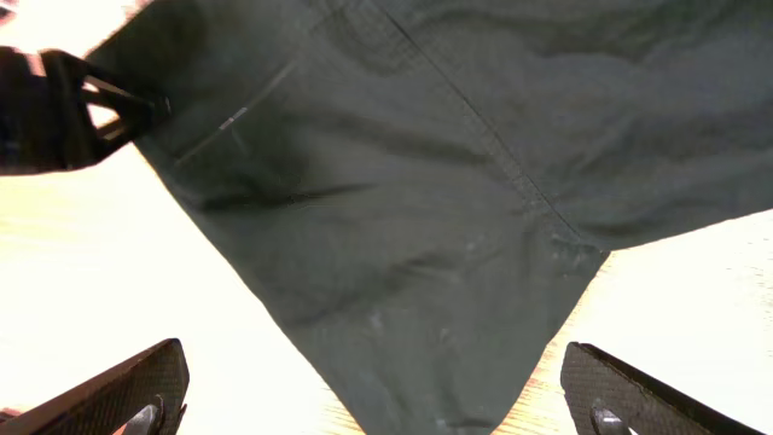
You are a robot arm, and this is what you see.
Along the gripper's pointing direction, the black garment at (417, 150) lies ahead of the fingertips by 7.6 inches.
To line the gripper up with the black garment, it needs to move 0.9 inches to the right.
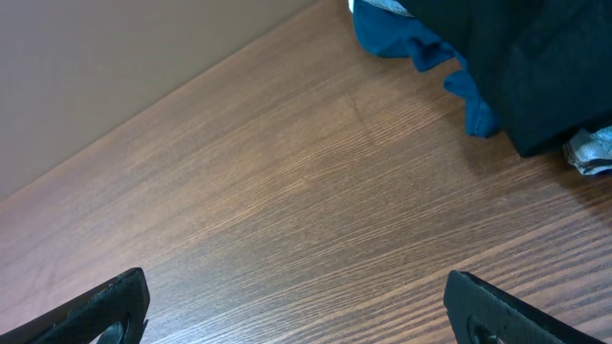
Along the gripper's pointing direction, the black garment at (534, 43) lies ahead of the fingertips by 5.3 inches.
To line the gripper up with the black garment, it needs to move 5.6 inches to the right.
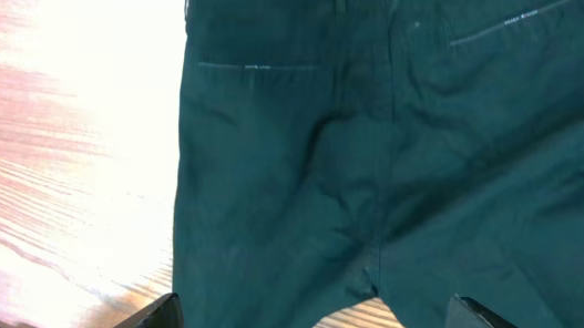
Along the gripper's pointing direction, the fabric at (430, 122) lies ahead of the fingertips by 9.3 inches.
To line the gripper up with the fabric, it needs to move 3.7 inches to the right.
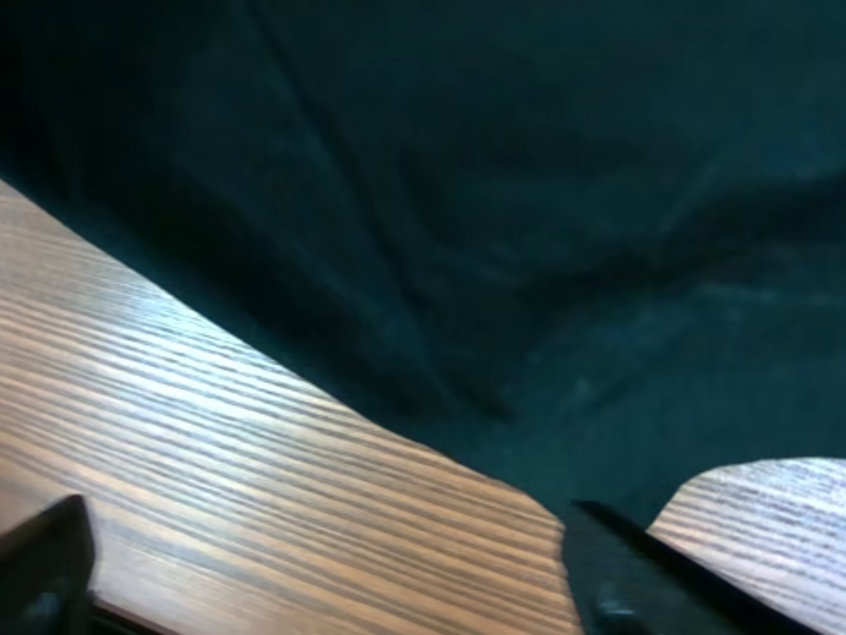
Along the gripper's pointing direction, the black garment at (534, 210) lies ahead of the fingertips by 2.7 inches.
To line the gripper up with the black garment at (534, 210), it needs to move 1.9 inches to the right.
